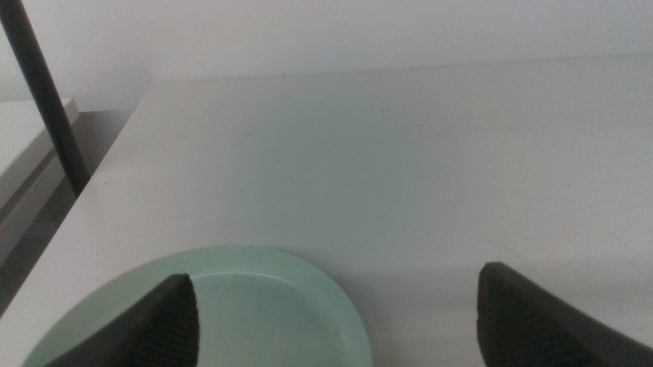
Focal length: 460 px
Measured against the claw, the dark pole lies left.
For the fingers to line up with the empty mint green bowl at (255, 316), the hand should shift 4.7 centimetres to the left.
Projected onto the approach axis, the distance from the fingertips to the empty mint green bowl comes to 13.8 centimetres.
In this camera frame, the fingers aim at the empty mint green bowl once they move down.
